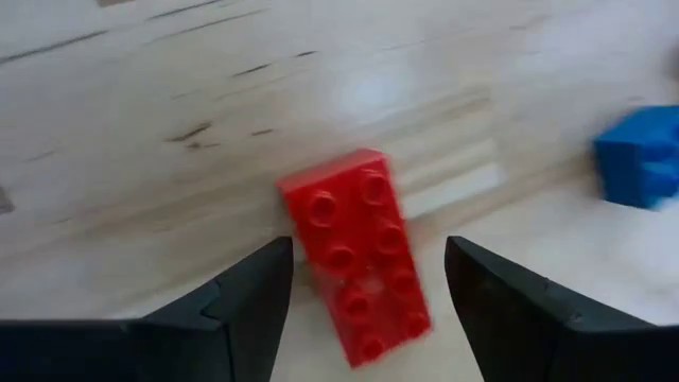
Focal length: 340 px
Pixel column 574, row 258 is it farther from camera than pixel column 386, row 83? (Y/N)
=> Y
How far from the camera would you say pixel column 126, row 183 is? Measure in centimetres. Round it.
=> It's about 10 cm away.
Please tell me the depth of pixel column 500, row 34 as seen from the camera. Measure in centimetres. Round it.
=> Somewhere near 13 cm.
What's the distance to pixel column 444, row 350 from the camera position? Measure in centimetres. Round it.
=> 15 cm or so.
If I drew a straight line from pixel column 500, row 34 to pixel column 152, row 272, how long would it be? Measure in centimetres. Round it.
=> Straight line: 15 cm.
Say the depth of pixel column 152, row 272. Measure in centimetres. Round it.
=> 11 cm from the camera.
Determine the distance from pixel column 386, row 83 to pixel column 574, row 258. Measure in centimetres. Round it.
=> Close to 13 cm.
